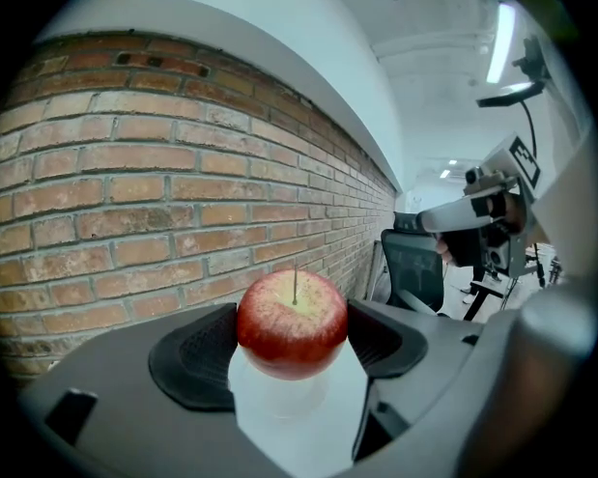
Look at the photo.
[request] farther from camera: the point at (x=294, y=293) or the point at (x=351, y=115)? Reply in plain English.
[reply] The point at (x=351, y=115) is more distant.
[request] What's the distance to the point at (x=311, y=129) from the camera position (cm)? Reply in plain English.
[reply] Estimated at 47.4 cm.
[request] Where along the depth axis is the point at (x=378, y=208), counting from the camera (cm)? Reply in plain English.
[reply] Estimated at 136.7 cm.
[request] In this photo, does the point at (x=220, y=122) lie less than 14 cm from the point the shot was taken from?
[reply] No.
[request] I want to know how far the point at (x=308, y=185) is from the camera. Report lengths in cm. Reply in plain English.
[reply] Depth: 51.0 cm.
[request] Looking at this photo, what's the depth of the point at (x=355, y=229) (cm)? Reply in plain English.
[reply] I'd say 92.4 cm.
